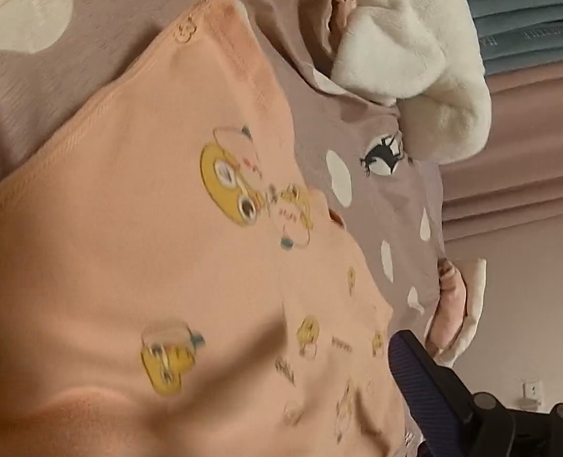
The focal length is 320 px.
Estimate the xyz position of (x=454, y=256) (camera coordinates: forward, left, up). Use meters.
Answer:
(1.622, -0.972, -0.148)

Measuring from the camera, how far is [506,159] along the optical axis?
1.210 m

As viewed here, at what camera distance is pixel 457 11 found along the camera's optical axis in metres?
0.354

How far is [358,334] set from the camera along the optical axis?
0.249m

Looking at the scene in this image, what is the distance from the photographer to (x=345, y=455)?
0.191 meters

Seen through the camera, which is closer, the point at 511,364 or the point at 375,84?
the point at 375,84

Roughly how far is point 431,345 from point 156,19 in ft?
2.900

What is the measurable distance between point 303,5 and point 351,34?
2.94 inches

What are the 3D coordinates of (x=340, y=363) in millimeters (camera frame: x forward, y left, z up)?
(212, -42, -95)

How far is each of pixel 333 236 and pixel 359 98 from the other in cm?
23.6

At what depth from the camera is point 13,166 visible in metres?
0.076

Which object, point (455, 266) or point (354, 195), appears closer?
point (354, 195)

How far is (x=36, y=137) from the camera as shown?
84 millimetres

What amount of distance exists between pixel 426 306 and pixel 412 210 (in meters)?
0.251

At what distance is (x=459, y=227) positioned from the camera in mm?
1587

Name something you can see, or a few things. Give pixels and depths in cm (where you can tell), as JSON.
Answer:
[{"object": "peach shirt", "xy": [142, 280]}, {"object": "white fluffy blanket", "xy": [405, 38], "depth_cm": 36.4}]

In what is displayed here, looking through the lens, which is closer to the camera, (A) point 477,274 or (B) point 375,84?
(B) point 375,84

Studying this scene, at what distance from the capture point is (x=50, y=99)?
0.296 ft
